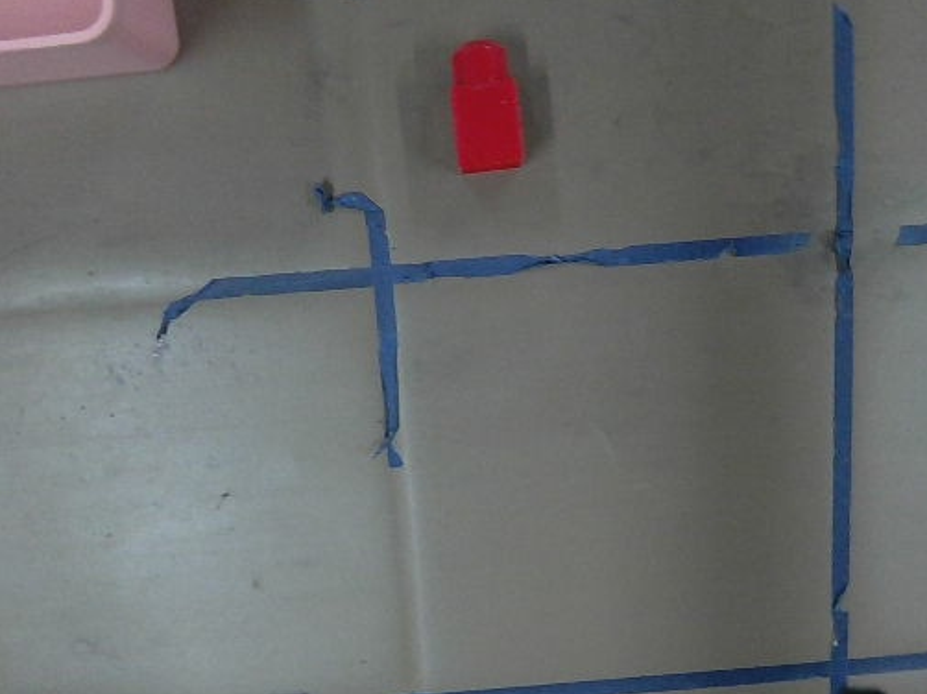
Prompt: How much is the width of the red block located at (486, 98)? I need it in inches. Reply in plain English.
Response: Measured across, the red block located at (486, 98) comes to 1.2 in.

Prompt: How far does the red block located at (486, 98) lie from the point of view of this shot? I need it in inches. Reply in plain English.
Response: The scene depth at the red block located at (486, 98) is 15.6 in.

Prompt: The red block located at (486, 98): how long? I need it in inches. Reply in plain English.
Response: At full length, the red block located at (486, 98) measures close to 2.4 in.

